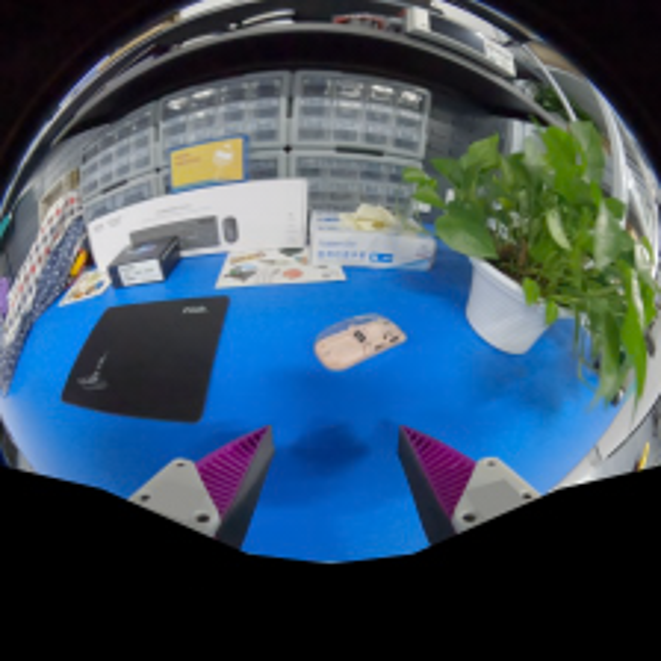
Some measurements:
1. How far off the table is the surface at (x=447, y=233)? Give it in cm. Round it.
13
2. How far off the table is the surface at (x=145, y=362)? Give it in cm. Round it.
0
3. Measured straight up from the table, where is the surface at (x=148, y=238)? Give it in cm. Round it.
6
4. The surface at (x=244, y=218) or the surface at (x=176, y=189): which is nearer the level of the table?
surface at (x=244, y=218)
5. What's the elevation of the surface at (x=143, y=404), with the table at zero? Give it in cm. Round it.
0
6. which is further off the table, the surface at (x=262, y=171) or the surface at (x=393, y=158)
surface at (x=393, y=158)
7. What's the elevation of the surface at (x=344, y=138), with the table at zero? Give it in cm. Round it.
23
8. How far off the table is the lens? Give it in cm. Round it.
21
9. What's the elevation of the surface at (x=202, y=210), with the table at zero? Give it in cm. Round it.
10
